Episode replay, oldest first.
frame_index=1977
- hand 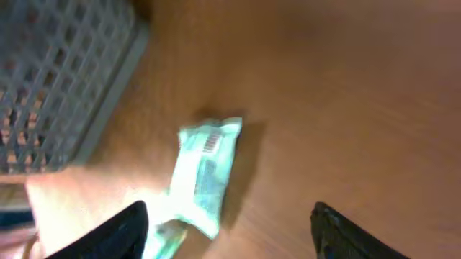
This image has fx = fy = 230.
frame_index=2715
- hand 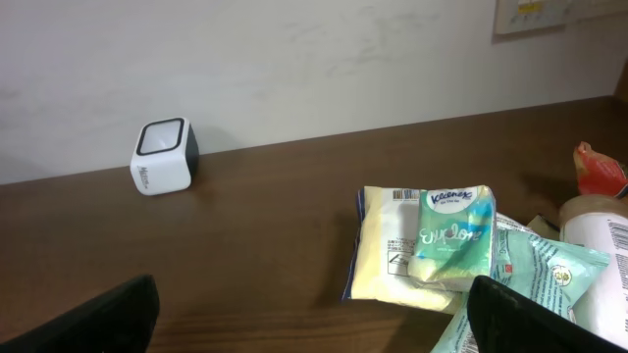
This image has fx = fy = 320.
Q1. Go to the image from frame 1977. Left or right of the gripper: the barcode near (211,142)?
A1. Left

